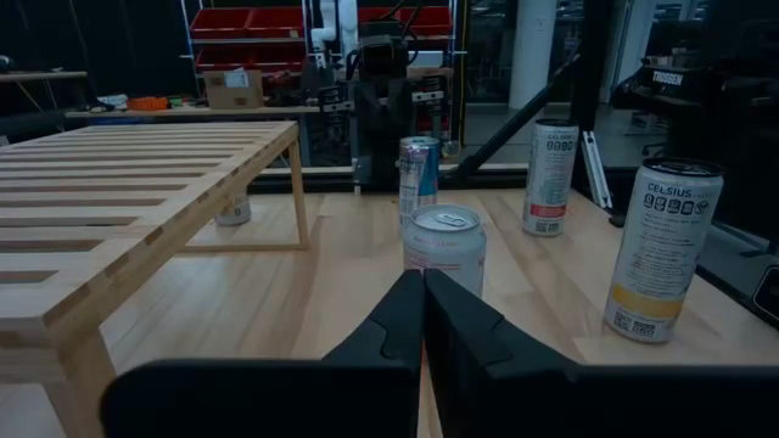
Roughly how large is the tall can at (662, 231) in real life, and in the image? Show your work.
Real span ≈ 15.8 cm
Edges: (629, 336), (686, 160)
Span in pixels = √((686 − 629)² + (336 − 160)²) = 185 px
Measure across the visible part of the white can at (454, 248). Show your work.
Real span ≈ 6.0 cm
Edges: (405, 244), (485, 252)
Span in pixels = √((485 − 405)² + (252 − 244)²) = 80 px
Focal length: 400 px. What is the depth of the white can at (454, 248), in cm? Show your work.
Distance = focal length × real span / span in pixels = 400 × 6.0 / 80 = 30.0 cm
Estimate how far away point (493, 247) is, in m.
0.533
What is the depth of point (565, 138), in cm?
49.9
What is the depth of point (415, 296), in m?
0.085
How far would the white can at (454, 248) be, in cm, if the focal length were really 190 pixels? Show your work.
Distance = focal length × real span / span in pixels = 190 × 6.0 / 80 = 14.2 cm
